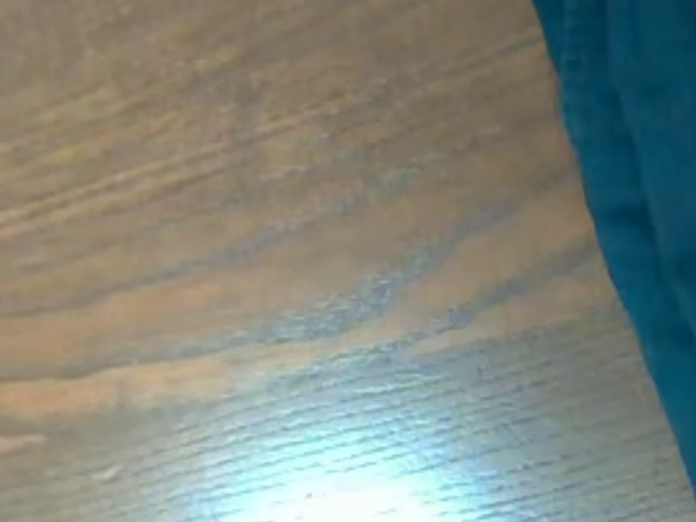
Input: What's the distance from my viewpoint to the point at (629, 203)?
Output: Its depth is about 25.7cm.
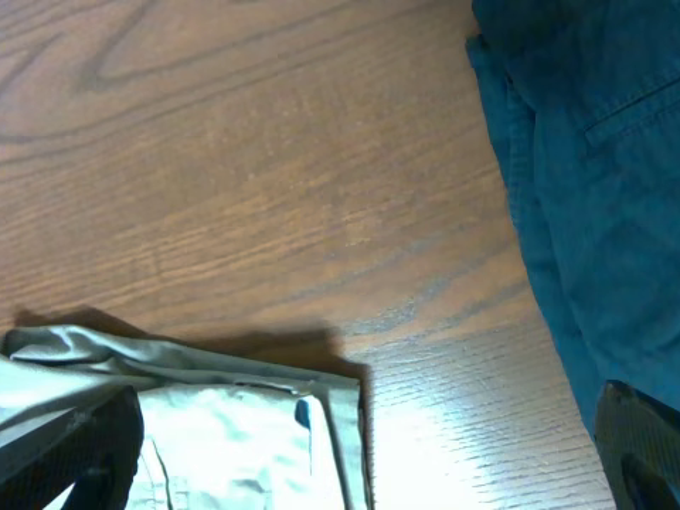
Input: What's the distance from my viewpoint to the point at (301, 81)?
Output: Its depth is about 29.8cm.
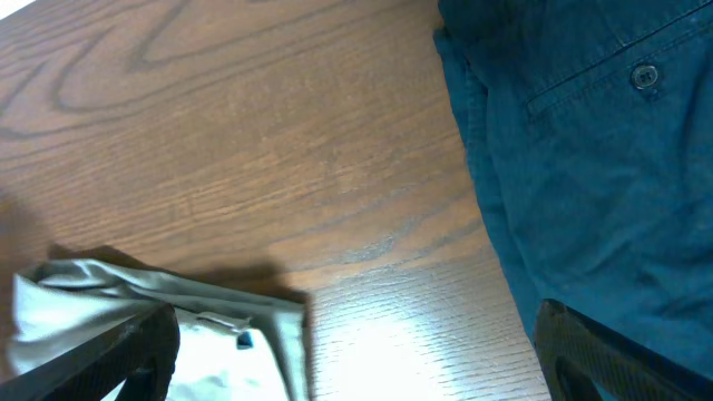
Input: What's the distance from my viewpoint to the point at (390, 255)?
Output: Its depth is about 28.5cm.
